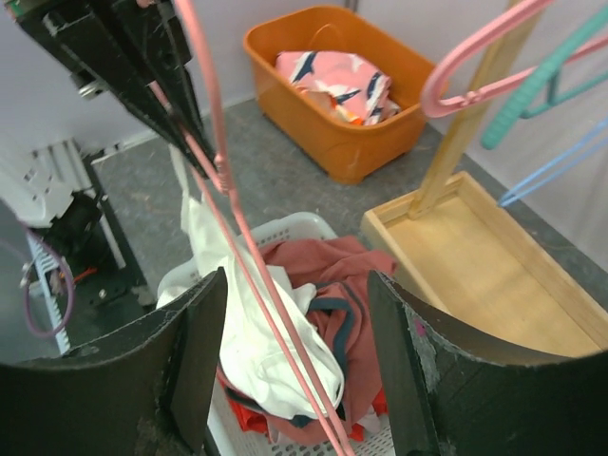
**Question:** Depth to the glossy orange bin, please.
**Answer:** 662 mm

**Question:** Please work out how wide the glossy orange bin is.
**Answer:** 400 mm

**Question:** How far apart are the glossy orange bin @ (349, 151) and the red garment @ (340, 261) in real space, point to point?
**Answer:** 240 mm

